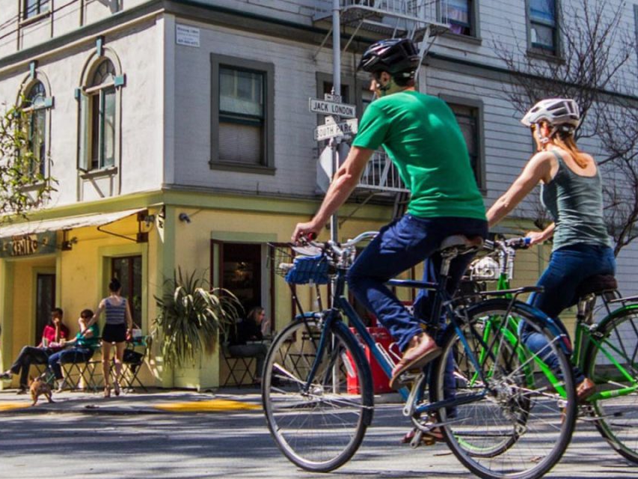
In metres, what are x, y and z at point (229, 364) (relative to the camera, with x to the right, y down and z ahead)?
(-1.66, 2.31, 19.36)

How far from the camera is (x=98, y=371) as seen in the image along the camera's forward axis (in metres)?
19.7

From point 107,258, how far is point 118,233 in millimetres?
722

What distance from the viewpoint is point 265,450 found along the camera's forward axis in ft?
24.5

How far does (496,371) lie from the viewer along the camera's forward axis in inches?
196

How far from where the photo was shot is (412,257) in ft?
17.1

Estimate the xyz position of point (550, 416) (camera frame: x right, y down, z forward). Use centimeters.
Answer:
(107, 82, 479)

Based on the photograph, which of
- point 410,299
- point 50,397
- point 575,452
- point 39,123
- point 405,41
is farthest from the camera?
point 39,123

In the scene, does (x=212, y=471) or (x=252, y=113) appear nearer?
(x=212, y=471)

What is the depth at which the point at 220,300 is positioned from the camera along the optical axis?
18881 millimetres

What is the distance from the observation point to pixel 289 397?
5.72 m

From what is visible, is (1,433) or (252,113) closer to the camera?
(1,433)

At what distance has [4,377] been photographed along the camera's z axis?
61.9 ft

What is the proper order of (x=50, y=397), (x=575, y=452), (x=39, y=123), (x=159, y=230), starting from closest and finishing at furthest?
(x=575, y=452)
(x=50, y=397)
(x=159, y=230)
(x=39, y=123)

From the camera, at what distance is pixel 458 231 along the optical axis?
518 centimetres

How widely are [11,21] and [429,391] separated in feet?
67.0

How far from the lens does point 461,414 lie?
16.8 ft

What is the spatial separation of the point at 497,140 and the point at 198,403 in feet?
38.6

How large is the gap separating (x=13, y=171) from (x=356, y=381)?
1292cm

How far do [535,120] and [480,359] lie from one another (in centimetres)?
168

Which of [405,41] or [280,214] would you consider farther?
[280,214]

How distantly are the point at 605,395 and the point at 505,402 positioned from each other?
0.73m

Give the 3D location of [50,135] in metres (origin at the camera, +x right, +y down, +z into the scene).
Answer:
(-5.63, -2.19, 21.99)
